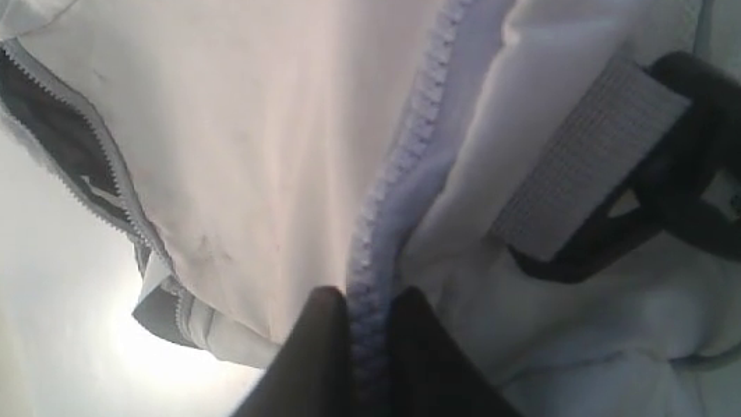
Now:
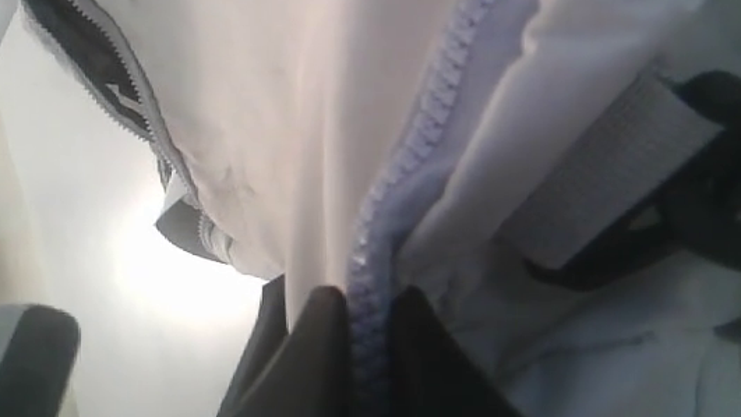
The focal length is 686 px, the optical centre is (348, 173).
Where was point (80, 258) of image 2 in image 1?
[57, 347]
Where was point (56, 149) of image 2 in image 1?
[32, 238]
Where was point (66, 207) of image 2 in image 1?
[42, 295]
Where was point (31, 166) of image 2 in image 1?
[7, 255]
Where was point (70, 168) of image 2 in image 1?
[46, 256]
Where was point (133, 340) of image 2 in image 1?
out of view
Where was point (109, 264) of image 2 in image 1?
[86, 352]
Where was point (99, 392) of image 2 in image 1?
out of view
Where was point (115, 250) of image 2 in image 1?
[92, 338]
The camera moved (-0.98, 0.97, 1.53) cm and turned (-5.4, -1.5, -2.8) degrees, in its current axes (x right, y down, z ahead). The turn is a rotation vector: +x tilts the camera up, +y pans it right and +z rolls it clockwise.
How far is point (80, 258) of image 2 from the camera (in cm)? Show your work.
Match in image 1: (57, 347)
Lens distortion: small
Corrected for the turn = (57, 347) rotated by (5.4, 1.5, 2.8) degrees = (77, 265)
Shift in y = 265 - 258 = 7 px, too small to triangulate
Depth by eye: about 87.1 cm
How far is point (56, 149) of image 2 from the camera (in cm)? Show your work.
Match in image 1: (32, 238)
Lens distortion: small
Corrected for the turn = (32, 238) rotated by (5.4, 1.5, 2.8) degrees = (53, 158)
Shift in y = 158 - 149 = 9 px, too small to triangulate
Depth by eye: about 88.0 cm
